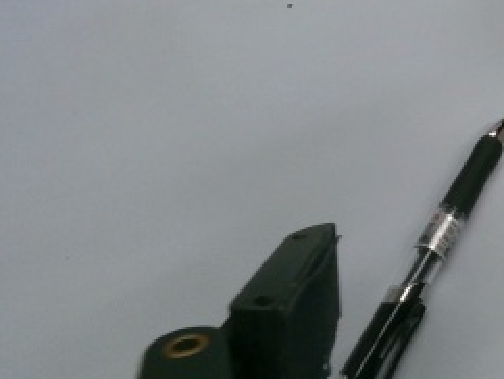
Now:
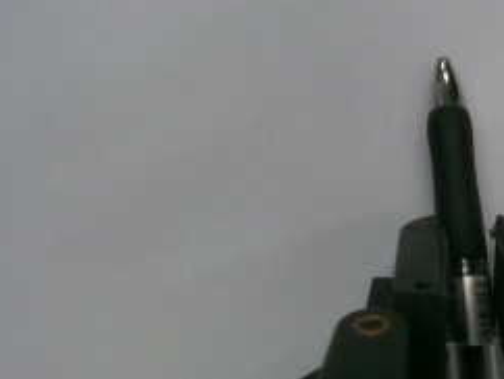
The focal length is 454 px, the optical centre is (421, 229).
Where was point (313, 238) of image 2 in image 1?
[362, 205]
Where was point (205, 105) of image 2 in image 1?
[292, 125]
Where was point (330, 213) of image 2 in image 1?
[373, 191]
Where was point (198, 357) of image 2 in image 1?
hidden
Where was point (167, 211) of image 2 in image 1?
[262, 183]
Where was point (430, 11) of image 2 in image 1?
[440, 86]
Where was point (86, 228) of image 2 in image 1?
[204, 190]
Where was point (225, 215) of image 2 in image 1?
[303, 188]
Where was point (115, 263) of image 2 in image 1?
[223, 212]
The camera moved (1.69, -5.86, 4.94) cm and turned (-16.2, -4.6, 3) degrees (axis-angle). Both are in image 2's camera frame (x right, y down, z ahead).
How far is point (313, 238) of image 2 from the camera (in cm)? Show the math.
Same point in image 1: (362, 205)
Lens distortion: small
Corrected for the turn = (362, 205) rotated by (16.2, 4.6, -3) degrees = (392, 74)
Shift in y = 74 - 238 = -164 px
Pixels from centre = 74 - 229 = -155 px
Depth = (focal length × move down - pixels from centre × move ahead) / shift = (454 × (-5.86) - (-155) × 4.94) / (-164) = (-2660.44 - (-765.7)) / (-164) = -1894.74 / (-164) = 11.6 cm
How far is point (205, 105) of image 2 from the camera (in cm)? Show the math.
Same point in image 1: (292, 125)
Lens distortion: small
Corrected for the turn = (292, 125) rotated by (16.2, 4.6, -3) degrees = (310, -13)
Shift in y = -13 - 105 = -118 px
Pixels from centre = -13 - 229 = -242 px
Depth = (focal length × move down - pixels from centre × move ahead) / shift = (454 × (-5.86) - (-242) × 4.94) / (-118) = (-2660.44 - (-1195.48)) / (-118) = -1464.96 / (-118) = 12.4 cm
